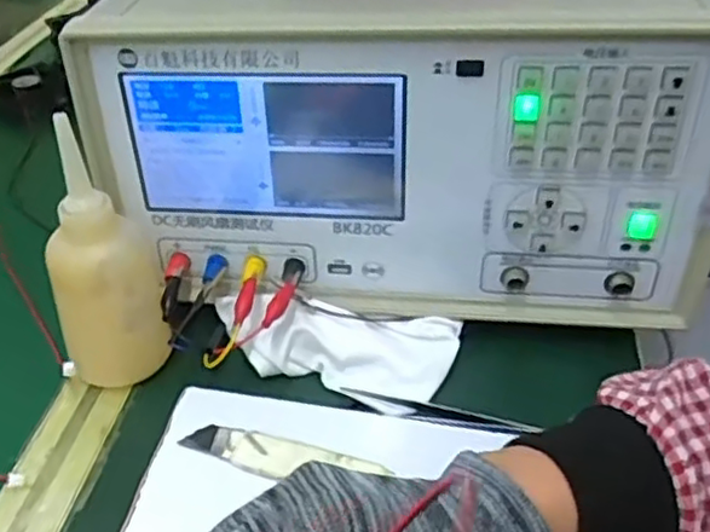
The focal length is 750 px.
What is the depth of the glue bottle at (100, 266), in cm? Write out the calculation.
Edge pixels: (63, 112), (127, 388)
Real size ≈ 16.4 cm
Size in pixels = √((127 − 63)² + (388 − 112)²) = 283 px
Distance from the camera = focal length × real size ÷ size in pixels = 750 × 16.4 ÷ 283 = 43.5 cm
